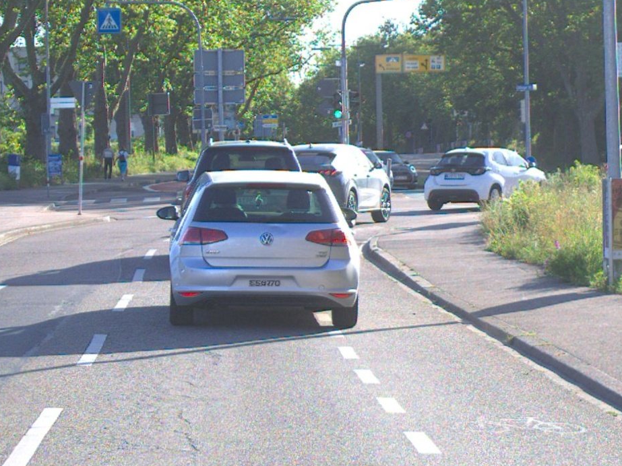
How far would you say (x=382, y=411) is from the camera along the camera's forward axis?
14.8 metres

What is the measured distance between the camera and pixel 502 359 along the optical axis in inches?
751

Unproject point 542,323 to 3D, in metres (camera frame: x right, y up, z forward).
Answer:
(2.23, -0.86, 22.31)

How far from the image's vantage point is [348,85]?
7186 cm

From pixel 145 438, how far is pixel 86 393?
2.67 metres

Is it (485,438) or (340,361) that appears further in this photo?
(340,361)

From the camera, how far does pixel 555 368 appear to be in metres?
18.4

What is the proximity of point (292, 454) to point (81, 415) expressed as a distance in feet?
7.33

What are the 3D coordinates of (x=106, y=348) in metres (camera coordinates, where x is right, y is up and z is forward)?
(-1.72, -0.97, 19.48)

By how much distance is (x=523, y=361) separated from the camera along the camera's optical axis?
18987 millimetres

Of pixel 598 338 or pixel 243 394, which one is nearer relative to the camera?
pixel 243 394

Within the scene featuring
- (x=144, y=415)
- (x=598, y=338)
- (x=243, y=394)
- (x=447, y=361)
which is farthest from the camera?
(x=598, y=338)

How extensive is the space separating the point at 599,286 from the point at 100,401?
492 inches

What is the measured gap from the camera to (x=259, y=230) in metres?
20.7

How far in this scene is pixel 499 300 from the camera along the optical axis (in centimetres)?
2601

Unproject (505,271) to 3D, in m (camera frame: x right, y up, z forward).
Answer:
(2.63, -0.52, 31.42)

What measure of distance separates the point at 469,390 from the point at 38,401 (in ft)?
10.2

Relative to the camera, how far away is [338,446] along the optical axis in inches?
507

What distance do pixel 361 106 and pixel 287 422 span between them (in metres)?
54.5

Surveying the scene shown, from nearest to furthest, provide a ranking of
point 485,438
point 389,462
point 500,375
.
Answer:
1. point 389,462
2. point 485,438
3. point 500,375

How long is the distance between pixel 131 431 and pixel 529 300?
12.9 metres

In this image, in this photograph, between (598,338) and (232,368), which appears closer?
(232,368)

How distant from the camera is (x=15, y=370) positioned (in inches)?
693
